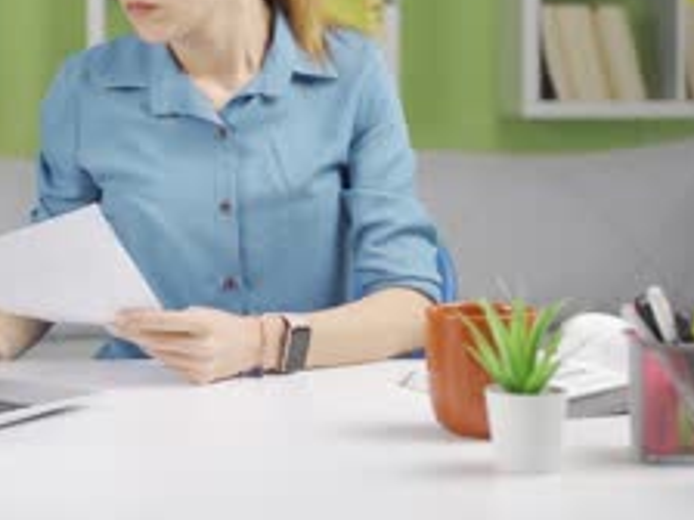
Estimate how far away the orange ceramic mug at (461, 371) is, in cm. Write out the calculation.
Endpoints: (453, 303), (463, 438)
Actual size ≈ 10.9 cm
Size in pixels = √((463 − 453)² + (438 − 303)²) = 135 px
Focal length ≈ 1730 px
Distance = focal length × actual size ÷ size in pixels = 1730 × 10.9 ÷ 135 = 139.7 cm
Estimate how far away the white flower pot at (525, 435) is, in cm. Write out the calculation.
Endpoints: (525, 394), (525, 473)
Actual size ≈ 5.7 cm
Size in pixels = 473 − 394 = 79 px
Distance = focal length × actual size ÷ size in pixels = 1730 × 5.7 ÷ 79 = 124.8 cm
